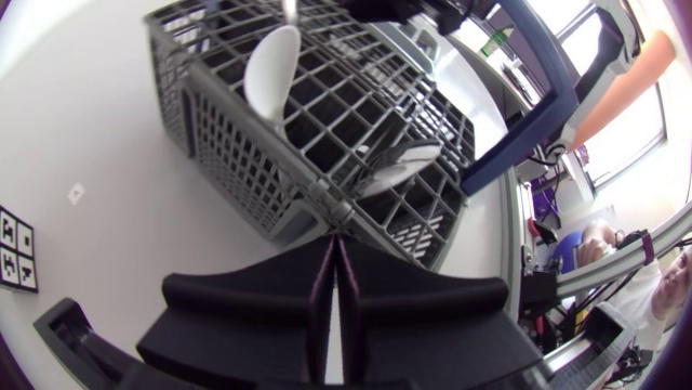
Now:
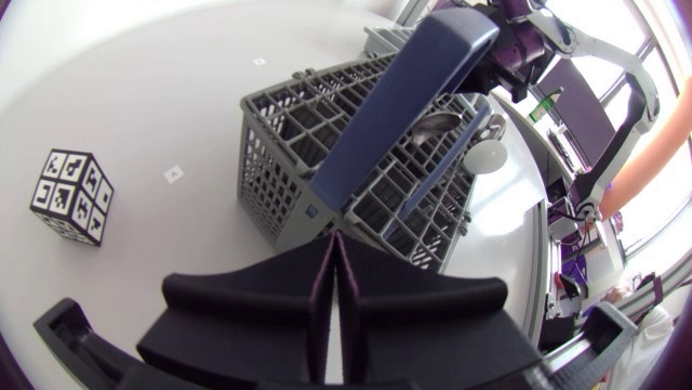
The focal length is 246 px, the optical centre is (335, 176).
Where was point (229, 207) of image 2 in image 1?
[130, 217]
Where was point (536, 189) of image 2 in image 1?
[496, 126]
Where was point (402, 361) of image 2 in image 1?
on the gripper
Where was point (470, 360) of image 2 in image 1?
on the gripper
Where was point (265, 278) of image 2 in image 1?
on the gripper
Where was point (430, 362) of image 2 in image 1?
on the gripper
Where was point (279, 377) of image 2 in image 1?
on the gripper
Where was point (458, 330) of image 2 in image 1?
on the gripper
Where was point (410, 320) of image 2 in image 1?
on the gripper
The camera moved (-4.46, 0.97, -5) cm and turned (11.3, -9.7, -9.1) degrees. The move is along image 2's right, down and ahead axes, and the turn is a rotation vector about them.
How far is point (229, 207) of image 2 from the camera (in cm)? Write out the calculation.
In image 1: (130, 217)
Lens distortion: too large to triangulate
Estimated depth ≈ 21.2 cm
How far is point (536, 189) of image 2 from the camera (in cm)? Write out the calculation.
In image 1: (496, 126)
Lens distortion: too large to triangulate
Estimated depth ≈ 53.5 cm
